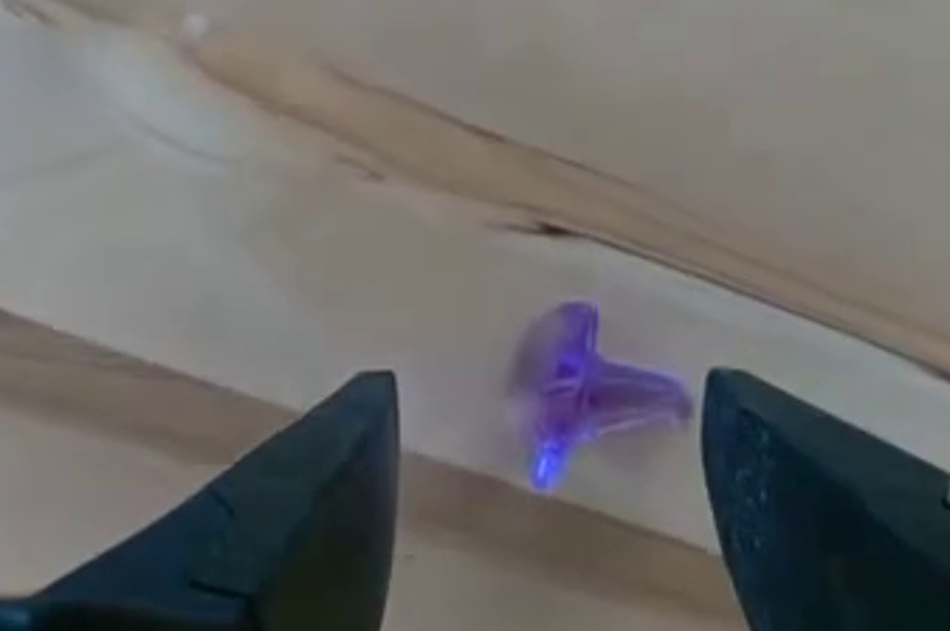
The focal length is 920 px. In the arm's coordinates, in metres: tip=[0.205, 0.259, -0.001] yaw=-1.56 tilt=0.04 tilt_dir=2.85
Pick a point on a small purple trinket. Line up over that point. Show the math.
Small purple trinket: pixel (587, 395)
Spot straight below the gripper: (558, 369)
Gap right in the image ~ 0.004 m
Gap up in the image ~ -0.003 m
Image right, in the arm's axes = (cos(yaw), sin(yaw)) = (cos(-1.56), sin(-1.56)) = (0.011, -1.000)
Image up, in the arm's axes = (-sin(yaw), cos(yaw)) = (1.000, 0.011)
Move = gap right * image right + gap up * image up = 0.004 * (0.011, -1.000) + (-0.003) * (1.000, 0.011) = (-0.003, -0.004) m
New position = tip + move = (0.205, 0.259) + (-0.003, -0.004) = (0.202, 0.255) m
Distance to move = sqrt((-0.003)**2 + (-0.004)**2) = 0.005 m
Lined up before moving (within 0.02 m)? 0.005 < 0.02, so yes
